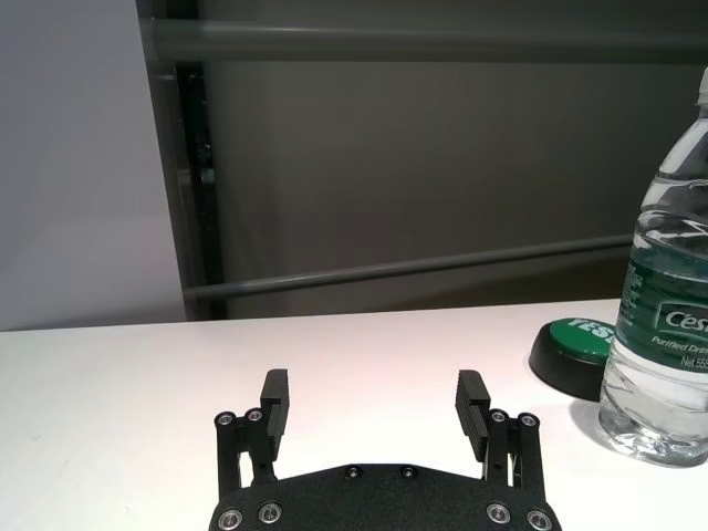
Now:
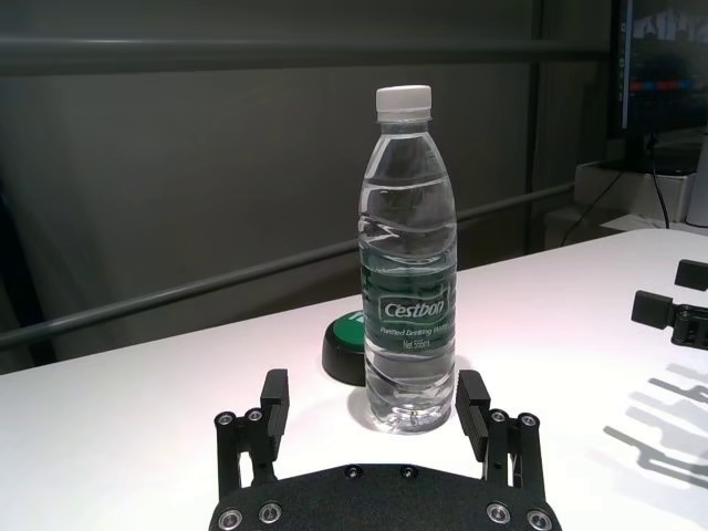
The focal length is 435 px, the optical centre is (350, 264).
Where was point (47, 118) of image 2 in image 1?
[258, 102]
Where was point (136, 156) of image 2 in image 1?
[324, 142]
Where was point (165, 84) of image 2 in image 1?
[360, 76]
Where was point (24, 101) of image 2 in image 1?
[244, 86]
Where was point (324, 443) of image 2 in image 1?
[553, 449]
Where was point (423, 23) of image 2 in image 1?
[633, 20]
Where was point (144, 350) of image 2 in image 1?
[340, 320]
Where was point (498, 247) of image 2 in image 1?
hidden
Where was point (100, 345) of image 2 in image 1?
[263, 313]
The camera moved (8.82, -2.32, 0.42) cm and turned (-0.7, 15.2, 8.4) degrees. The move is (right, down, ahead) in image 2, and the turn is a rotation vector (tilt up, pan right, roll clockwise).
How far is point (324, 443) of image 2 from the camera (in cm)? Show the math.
Match in image 1: (553, 449)
Lens distortion: small
Without the rotation = (553, 449) rotated by (0.7, -15.2, -8.4) degrees = (446, 406)
Shift in x = 446 - 324 = 122 px
Pixels from centre = 446 - 350 = 96 px
Depth = (focal length * move right - pixels from centre * move ahead) / shift = (435 * 8.82 - 96 * 0.42) / 122 = (3836.7 - 40.32) / 122 = 3796.38 / 122 = 31.1 cm
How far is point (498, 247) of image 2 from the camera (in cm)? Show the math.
Match in image 1: hidden, so can't triangulate
Depth by eye: about 136.5 cm
